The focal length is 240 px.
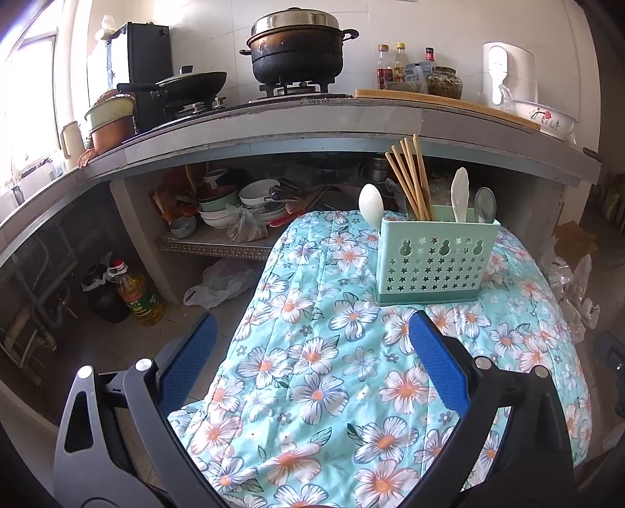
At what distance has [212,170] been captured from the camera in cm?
113.1

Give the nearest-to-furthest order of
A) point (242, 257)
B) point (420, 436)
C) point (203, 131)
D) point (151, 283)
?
point (420, 436), point (203, 131), point (242, 257), point (151, 283)

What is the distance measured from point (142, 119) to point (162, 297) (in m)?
0.84

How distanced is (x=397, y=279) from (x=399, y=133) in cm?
27.4

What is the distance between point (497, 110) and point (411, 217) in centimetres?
33.7

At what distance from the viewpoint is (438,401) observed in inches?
8.62

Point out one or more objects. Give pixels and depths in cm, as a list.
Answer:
- mint-green perforated utensil holder (433, 262): 31.3 cm
- floral cloth (313, 371): 27.2 cm
- concrete counter (313, 117): 41.4 cm
- metal spoon (485, 203): 29.2 cm
- white scallop-shaped rice paddle (459, 191): 30.0 cm
- black pot (297, 50): 45.8 cm

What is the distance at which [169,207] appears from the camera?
2.880 feet

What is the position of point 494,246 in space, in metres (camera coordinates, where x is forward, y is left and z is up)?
(0.431, -0.409, 0.005)

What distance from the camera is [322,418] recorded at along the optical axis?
0.23 metres

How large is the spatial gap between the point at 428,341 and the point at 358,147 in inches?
17.85

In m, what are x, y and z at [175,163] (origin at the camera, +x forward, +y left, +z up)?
(0.563, 0.388, 0.237)

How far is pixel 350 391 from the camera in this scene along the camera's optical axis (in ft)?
0.81

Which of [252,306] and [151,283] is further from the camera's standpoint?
[151,283]

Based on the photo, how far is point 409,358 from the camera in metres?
0.28

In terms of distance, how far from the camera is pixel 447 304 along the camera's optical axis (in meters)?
0.33

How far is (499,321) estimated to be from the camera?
28.5 centimetres

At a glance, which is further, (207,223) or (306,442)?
(207,223)
